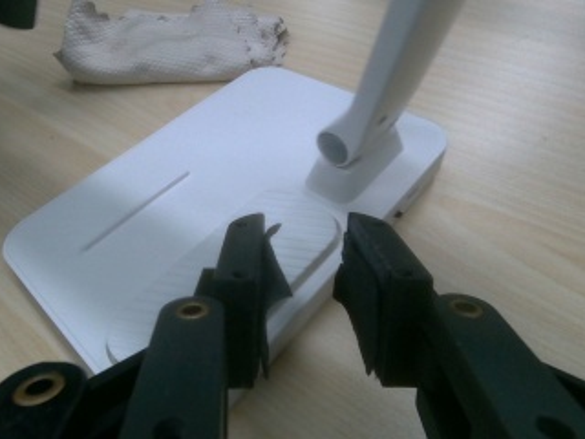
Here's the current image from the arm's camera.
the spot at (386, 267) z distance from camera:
78 millimeters.
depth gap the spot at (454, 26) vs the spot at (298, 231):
131 millimeters.
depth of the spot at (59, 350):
144 millimeters.
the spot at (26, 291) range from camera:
160 millimeters.
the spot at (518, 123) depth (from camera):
214 millimeters.
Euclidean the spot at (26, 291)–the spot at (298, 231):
117 millimeters.
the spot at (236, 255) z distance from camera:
82 millimeters.
